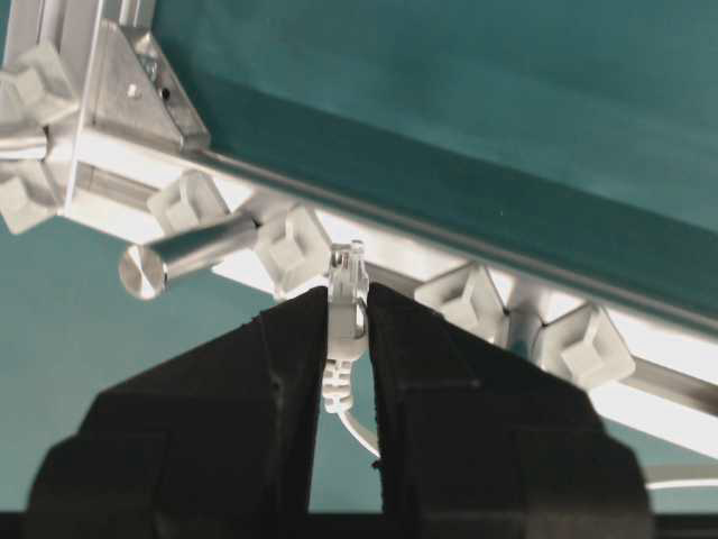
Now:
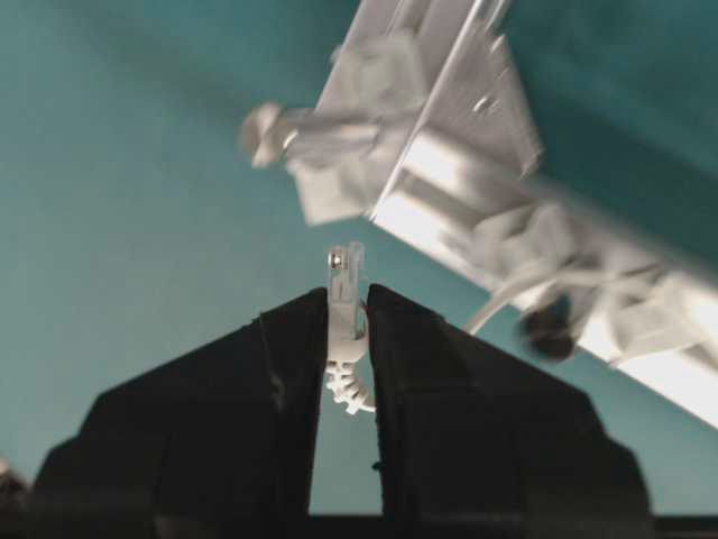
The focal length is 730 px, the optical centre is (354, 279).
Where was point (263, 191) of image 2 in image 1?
out of view
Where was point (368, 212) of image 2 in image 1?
[61, 210]
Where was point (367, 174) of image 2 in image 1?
[50, 176]
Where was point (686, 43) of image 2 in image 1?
[301, 10]
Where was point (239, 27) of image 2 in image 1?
out of view
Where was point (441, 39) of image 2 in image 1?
[80, 44]
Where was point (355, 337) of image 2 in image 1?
moved
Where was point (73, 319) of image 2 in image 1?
out of view
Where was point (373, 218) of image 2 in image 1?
[67, 214]
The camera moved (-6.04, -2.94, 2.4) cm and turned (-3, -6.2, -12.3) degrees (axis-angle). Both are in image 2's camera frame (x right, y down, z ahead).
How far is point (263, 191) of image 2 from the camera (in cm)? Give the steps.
Same point in image 1: out of view, so can't triangulate
Depth by eye ≈ 25.4 cm
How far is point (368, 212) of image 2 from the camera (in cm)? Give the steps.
Same point in image 1: (61, 210)
Lens distortion: small
Corrected for the turn = (61, 210) rotated by (3, 6.2, 12.3) degrees = (171, 123)
Parallax in x = 171 - 368 = -197 px
Pixels from centre = 171 - 354 = -183 px
Depth = (focal length · move right - pixels from centre · move ahead) / parallax = (730 · (-6.04) - (-183) · 2.4) / (-197) = (-4409.2 - (-439.2)) / (-197) = -3970 / (-197) = 20.2 cm
